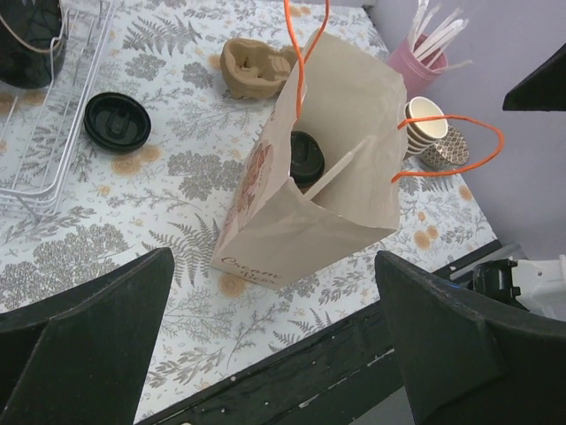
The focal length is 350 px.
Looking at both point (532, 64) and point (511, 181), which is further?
point (511, 181)

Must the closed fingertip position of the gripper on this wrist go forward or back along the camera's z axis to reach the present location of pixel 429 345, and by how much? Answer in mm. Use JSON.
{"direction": "back", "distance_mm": 53}

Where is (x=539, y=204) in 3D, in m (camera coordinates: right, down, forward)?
(0.576, -0.024, 0.750)

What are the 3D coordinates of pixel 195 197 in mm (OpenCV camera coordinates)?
(-126, -29, 539)

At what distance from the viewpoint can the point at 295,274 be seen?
0.453m

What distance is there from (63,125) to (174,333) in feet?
1.115

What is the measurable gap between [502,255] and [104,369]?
882 millimetres

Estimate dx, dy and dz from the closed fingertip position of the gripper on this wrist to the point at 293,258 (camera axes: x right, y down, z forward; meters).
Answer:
(0.022, 0.033, 0.260)

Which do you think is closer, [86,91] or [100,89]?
[86,91]

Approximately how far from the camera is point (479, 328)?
2.86 inches

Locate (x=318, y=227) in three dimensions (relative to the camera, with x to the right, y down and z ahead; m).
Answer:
(0.040, 0.010, 0.322)

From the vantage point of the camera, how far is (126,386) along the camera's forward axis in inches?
4.13

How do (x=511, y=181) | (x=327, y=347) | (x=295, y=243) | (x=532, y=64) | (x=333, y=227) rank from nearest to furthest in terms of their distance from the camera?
(x=333, y=227) < (x=295, y=243) < (x=327, y=347) < (x=532, y=64) < (x=511, y=181)

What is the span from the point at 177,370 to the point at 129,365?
14.64 inches

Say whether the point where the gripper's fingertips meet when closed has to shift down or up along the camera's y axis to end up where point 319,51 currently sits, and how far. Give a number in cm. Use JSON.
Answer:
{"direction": "up", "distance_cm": 20.7}

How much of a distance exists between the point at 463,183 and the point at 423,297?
32.89 inches

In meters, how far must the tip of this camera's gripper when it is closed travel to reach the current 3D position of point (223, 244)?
0.308

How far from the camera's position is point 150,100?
57.5 cm

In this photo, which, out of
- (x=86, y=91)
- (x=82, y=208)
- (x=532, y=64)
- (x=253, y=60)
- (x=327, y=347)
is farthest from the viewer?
(x=532, y=64)

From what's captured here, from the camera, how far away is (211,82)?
2.101ft

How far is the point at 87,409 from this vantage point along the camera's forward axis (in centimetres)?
8.4

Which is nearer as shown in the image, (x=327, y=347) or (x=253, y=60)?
(x=327, y=347)

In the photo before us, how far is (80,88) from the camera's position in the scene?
1.751 feet

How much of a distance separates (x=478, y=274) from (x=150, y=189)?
0.550 metres

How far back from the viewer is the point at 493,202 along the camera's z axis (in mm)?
827

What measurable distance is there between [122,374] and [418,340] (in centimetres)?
8.9

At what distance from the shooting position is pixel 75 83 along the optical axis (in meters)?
0.533
